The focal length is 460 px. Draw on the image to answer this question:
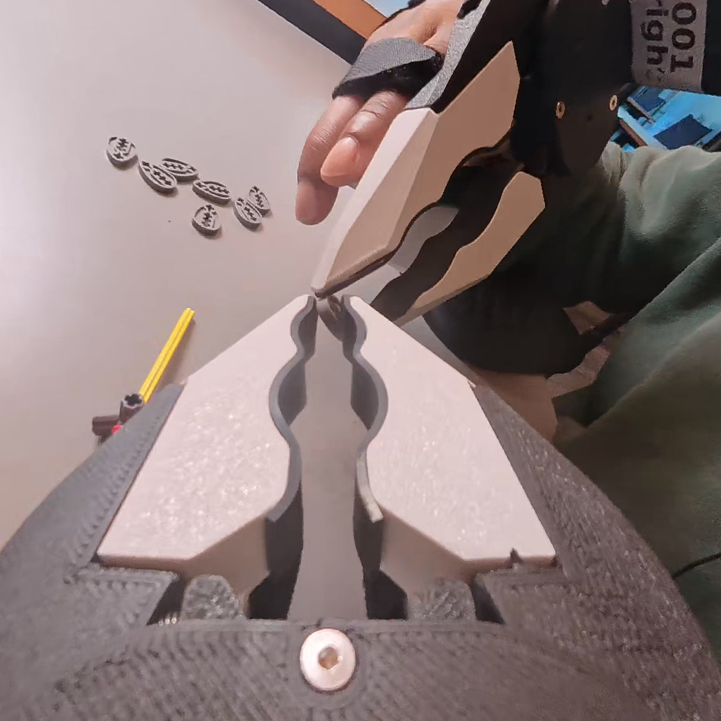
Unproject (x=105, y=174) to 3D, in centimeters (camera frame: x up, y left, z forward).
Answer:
(9.9, 13.5, 23.0)

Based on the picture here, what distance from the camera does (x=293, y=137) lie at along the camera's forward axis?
37.1 centimetres

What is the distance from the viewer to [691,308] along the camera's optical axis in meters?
0.308

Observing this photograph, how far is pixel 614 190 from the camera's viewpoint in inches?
14.65

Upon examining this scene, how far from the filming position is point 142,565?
0.063m

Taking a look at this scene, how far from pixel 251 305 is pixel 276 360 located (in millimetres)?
142

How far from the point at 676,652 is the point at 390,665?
0.114ft

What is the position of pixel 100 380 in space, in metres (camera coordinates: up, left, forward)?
(-0.007, 0.099, 0.169)

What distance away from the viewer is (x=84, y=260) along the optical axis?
19.4 centimetres

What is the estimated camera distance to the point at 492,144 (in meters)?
0.160

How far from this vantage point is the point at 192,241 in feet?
0.780

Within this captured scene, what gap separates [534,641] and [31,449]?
152 millimetres

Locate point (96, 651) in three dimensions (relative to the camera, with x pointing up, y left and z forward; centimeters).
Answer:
(-3.3, 3.1, 5.3)

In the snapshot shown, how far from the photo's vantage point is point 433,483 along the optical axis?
0.077 metres

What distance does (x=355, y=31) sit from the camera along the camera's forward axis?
0.563 meters
